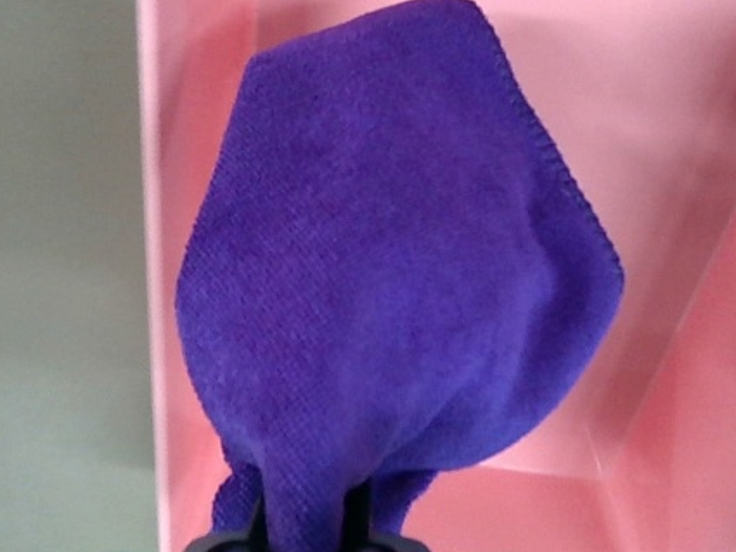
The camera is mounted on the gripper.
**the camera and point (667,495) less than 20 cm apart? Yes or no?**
no

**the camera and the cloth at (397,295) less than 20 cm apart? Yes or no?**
yes

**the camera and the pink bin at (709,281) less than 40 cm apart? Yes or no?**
yes

